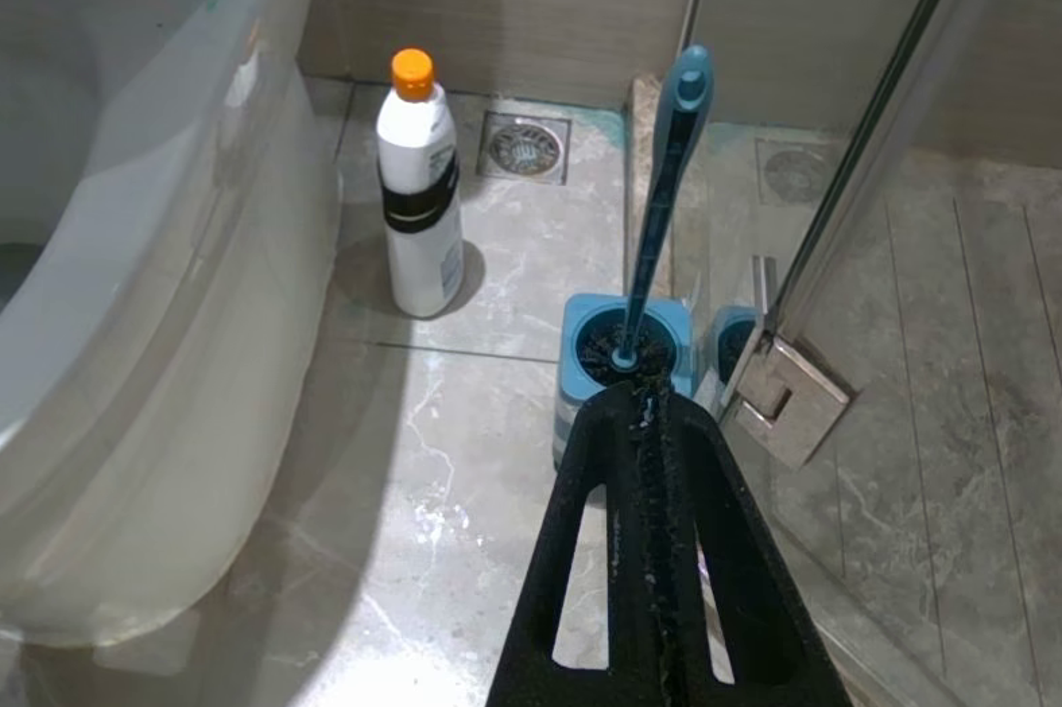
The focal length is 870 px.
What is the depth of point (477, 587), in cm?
77.3
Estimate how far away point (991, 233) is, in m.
0.36
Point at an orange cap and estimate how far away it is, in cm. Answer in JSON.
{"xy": [411, 62], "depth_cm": 66.7}
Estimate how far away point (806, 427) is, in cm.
52.2
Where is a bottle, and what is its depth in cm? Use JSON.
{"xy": [418, 127], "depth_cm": 68.8}
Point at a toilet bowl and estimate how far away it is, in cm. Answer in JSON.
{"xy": [16, 174], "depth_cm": 59.1}
